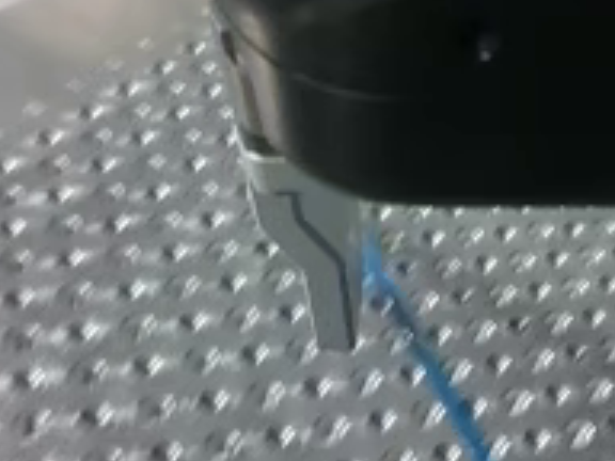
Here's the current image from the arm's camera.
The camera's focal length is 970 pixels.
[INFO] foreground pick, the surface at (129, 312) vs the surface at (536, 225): surface at (129, 312)
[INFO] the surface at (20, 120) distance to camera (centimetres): 33.4
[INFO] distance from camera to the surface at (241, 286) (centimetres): 29.4
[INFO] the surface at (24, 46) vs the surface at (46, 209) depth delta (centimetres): 6.3
